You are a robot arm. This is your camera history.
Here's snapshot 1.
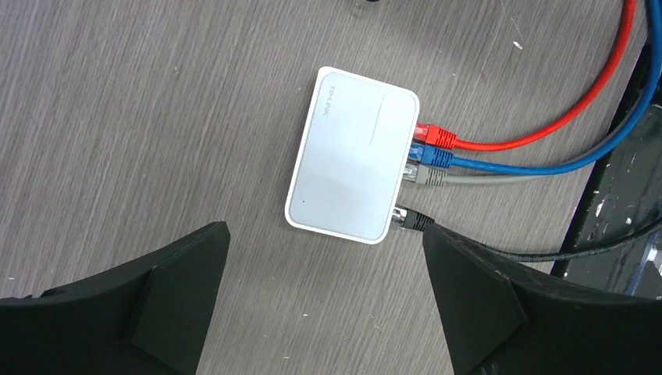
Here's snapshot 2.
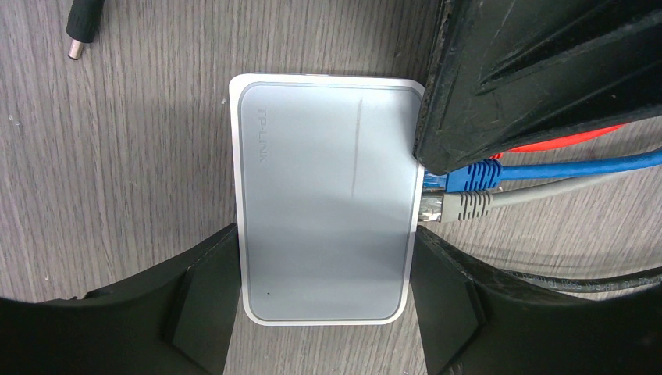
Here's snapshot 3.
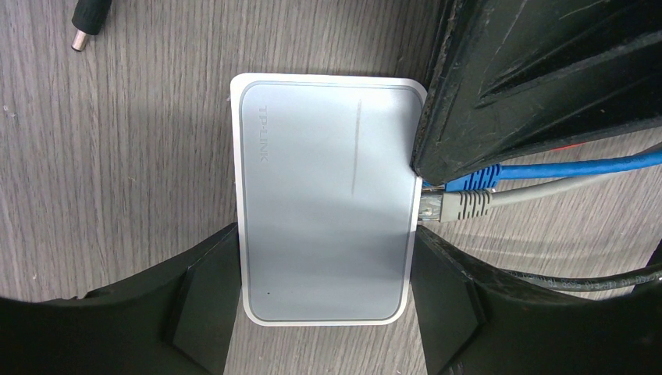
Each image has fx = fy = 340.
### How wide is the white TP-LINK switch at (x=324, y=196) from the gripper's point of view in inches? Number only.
2.7

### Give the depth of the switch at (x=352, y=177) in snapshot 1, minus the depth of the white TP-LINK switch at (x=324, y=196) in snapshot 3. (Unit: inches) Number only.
3.6

